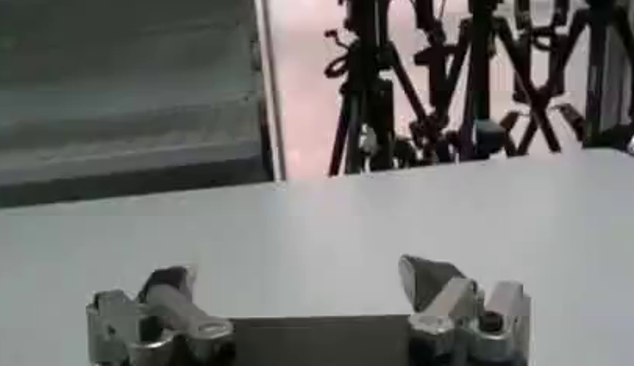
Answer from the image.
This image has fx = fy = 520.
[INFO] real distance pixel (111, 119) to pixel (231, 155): 45.9 cm
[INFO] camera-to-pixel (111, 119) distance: 130.4 cm
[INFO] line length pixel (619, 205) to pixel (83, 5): 126.3 cm
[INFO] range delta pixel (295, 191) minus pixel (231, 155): -46.2 cm
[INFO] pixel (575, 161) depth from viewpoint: 58.5 cm
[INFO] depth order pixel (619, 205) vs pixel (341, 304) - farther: pixel (619, 205)
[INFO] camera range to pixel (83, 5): 126.7 cm
